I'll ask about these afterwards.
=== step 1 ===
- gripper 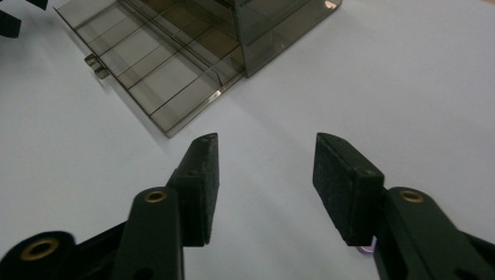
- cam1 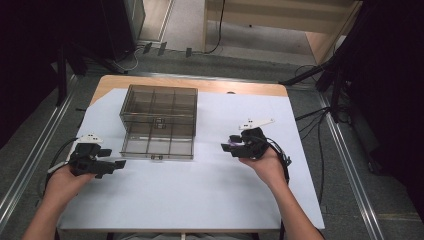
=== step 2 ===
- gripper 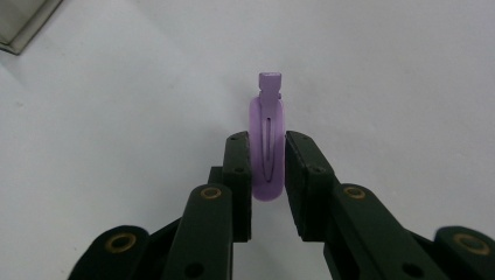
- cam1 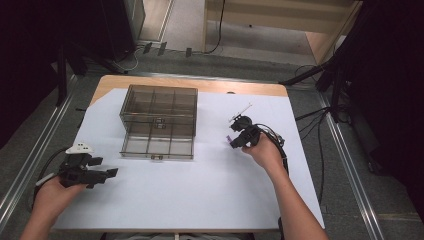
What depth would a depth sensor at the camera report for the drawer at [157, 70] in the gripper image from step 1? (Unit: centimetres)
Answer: 25.2
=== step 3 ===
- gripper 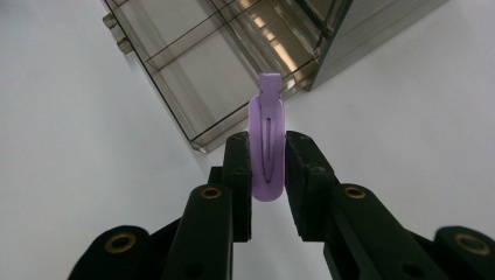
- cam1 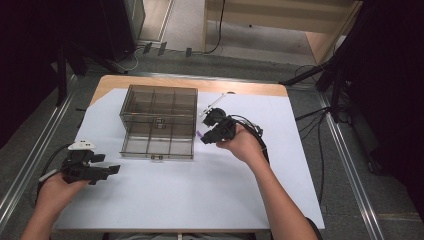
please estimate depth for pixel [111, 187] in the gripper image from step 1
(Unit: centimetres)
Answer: 19.6
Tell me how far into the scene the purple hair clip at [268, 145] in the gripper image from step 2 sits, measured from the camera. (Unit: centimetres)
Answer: 9.5
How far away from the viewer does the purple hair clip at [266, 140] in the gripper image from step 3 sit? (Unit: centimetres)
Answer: 9.5
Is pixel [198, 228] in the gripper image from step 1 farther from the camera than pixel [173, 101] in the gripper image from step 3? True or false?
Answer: False
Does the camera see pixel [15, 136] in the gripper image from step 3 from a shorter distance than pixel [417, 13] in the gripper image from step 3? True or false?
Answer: False
